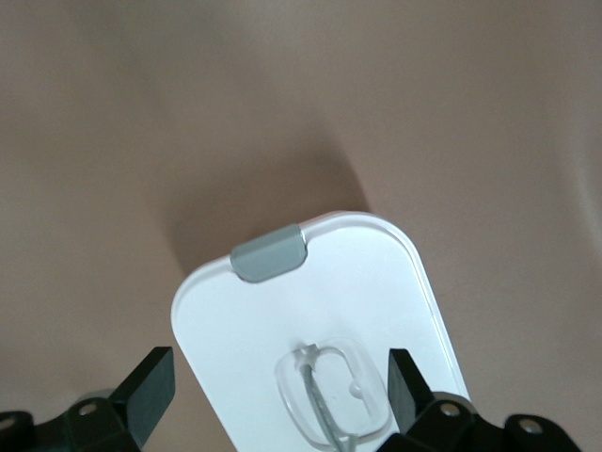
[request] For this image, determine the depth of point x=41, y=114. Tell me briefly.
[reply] It's roughly 44.0 centimeters from the lens.
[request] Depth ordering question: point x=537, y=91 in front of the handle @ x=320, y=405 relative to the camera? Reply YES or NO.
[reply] NO
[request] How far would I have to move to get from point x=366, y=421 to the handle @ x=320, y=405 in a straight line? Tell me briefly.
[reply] Roughly 5.2 centimeters.
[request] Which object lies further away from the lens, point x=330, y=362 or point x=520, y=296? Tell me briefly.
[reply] Point x=520, y=296 is the farther one.
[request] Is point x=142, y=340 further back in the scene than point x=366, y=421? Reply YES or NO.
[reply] YES
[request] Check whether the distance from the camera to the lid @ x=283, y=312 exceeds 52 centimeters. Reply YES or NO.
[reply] NO
